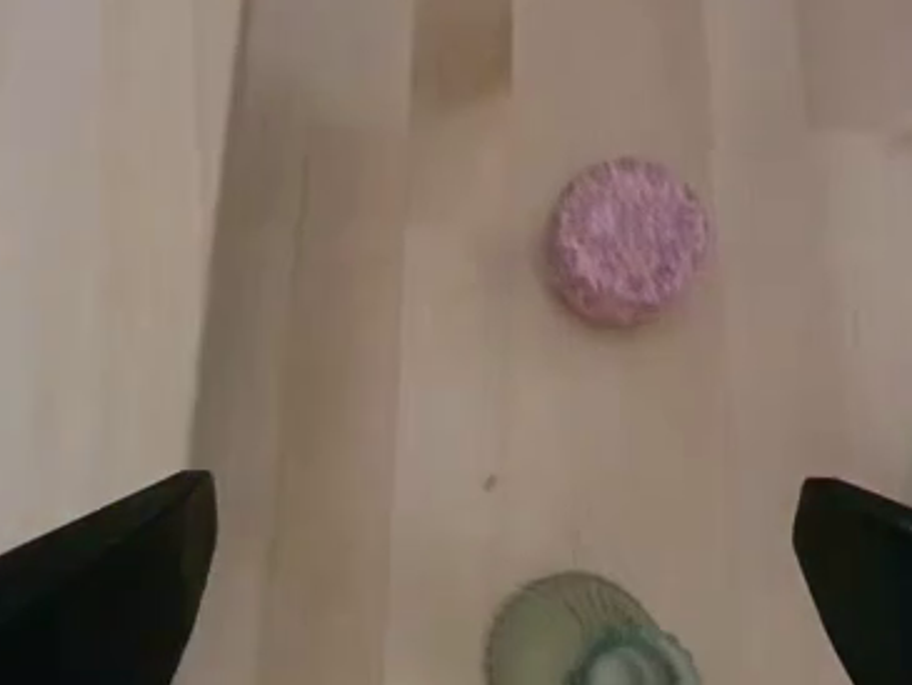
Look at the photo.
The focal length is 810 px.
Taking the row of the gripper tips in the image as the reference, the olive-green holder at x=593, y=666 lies below it.
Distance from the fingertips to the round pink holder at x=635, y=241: 23.1 cm.
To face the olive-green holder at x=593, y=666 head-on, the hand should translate 3.8 cm to the right and 10.6 cm down.
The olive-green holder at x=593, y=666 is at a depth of 23.4 cm.
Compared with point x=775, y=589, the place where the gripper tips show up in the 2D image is higher.
